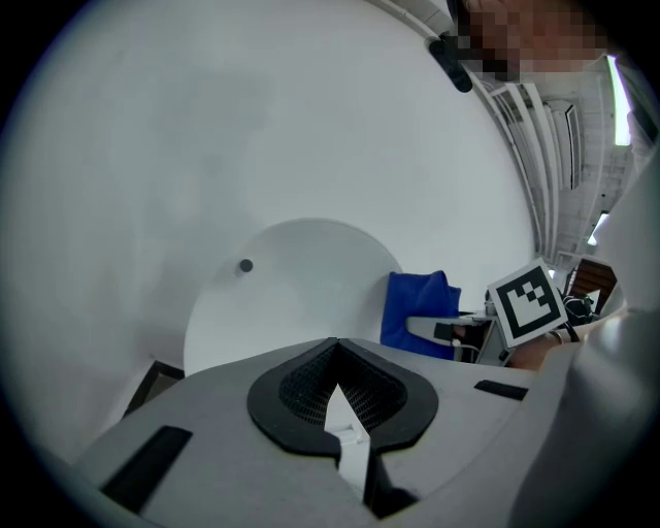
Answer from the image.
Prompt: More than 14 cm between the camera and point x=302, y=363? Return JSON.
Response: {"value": false}

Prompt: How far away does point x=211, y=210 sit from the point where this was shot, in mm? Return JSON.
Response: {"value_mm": 225}

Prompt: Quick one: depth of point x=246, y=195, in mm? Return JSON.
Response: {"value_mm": 245}

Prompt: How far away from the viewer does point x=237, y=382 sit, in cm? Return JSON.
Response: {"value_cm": 5.2}

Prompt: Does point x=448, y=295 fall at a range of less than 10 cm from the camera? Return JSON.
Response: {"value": false}

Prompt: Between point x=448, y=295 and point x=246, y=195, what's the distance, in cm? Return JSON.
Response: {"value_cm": 36.2}

